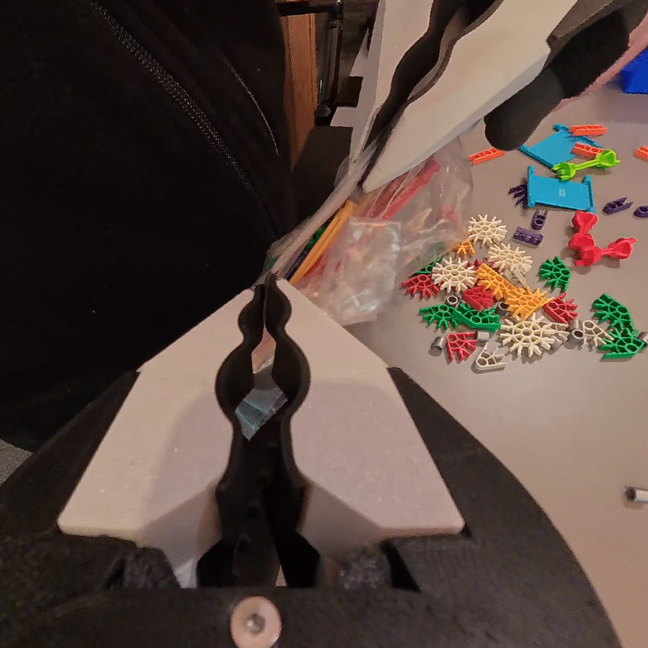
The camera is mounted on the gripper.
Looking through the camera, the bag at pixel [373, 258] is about one hundred sixty-four millimetres away.
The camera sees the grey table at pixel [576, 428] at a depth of three hundred forty millimetres.
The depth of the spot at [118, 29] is one hundred fifty-six millimetres.
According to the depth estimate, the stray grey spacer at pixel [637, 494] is three hundred seven millimetres from the camera.
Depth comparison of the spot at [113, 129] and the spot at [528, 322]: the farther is the spot at [528, 322].
